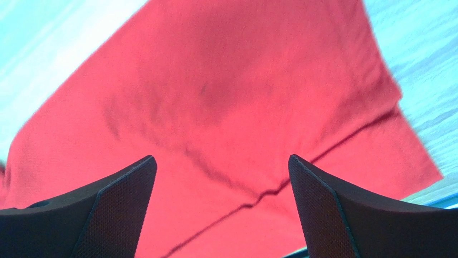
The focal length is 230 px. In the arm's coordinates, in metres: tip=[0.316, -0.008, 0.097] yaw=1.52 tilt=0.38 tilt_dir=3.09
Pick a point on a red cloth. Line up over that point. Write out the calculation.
Red cloth: pixel (228, 84)
Spot straight below the gripper: (224, 110)
Error right in the picture ≈ 0.004 m
Error up in the picture ≈ 0.025 m
Picture right, in the arm's axes = (cos(yaw), sin(yaw)) = (cos(1.52), sin(1.52)) = (0.051, 0.999)
Picture up, in the arm's axes = (-sin(yaw), cos(yaw)) = (-0.999, 0.051)
Move = error right * picture right + error up * picture up = 0.004 * (0.051, 0.999) + 0.025 * (-0.999, 0.051) = (-0.025, 0.005) m
New position = tip + move = (0.316, -0.008) + (-0.025, 0.005) = (0.291, -0.003) m
Length of the move = sqrt((-0.025)^2 + 0.005^2) = 0.025 m
Already lined up (within 0.02 m)? 0.025 >= 0.02, so no
